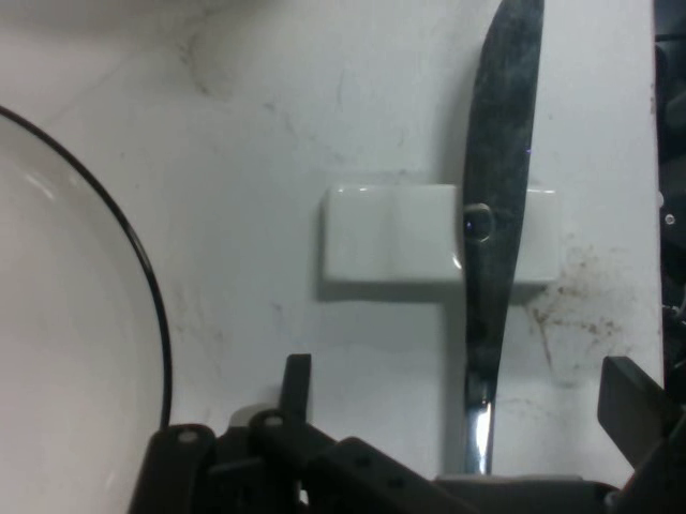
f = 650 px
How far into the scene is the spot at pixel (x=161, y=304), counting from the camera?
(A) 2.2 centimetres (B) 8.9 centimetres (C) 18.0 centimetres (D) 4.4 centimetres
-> (C)
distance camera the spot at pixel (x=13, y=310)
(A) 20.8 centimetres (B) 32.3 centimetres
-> (A)
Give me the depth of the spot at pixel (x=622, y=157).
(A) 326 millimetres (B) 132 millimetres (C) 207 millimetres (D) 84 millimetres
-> (C)
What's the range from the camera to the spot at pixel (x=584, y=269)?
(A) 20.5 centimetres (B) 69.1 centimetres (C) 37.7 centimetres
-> (A)
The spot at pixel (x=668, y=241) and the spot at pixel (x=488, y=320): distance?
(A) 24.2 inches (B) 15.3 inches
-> (B)
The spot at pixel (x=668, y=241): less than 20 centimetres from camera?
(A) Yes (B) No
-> (B)
